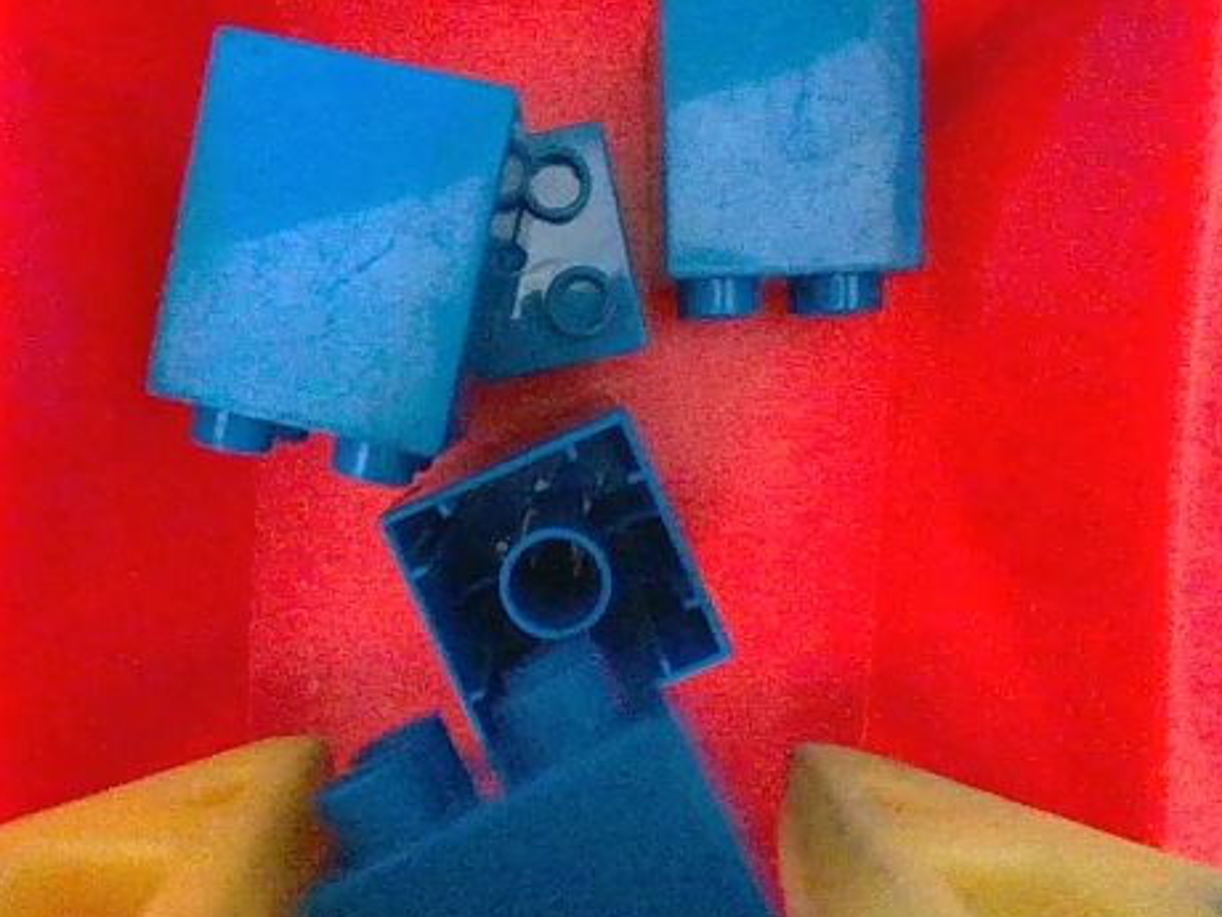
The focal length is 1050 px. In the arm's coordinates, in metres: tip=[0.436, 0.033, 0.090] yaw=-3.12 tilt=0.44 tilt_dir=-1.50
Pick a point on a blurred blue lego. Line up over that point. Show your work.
Blurred blue lego: at (540, 902)
Spot straight below the gripper: (562, 793)
Error right in the image ≈ -0.001 m
Error up in the image ≈ -0.001 m
Image right, in the arm's axes = (cos(yaw), sin(yaw)) = (cos(-3.12), sin(-3.12)) = (-1.000, -0.022)
Image up, in the arm's axes = (-sin(yaw), cos(yaw)) = (0.022, -1.000)
Move = error right × image right + error up × image up = -0.001 × (-1.000, -0.022) + (-0.001) × (0.022, -1.000) = (0.001, 0.001) m
Goal = tip + move = (0.436, 0.033) + (0.001, 0.001) = (0.437, 0.034) m
Distance to move = √(0.001² + 0.001²) = 0.001 m
Lined up to begin with (within 0.02 m)? 0.001 < 0.02, so yes
